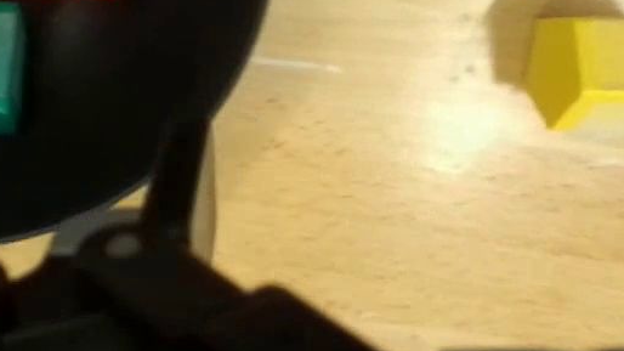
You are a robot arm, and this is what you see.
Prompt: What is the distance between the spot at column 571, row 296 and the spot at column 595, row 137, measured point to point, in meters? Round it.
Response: 0.07

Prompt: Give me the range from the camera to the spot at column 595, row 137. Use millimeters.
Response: 349

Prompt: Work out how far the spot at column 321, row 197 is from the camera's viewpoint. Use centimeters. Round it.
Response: 33

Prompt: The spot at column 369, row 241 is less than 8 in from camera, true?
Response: No

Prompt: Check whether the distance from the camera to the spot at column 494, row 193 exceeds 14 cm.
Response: Yes

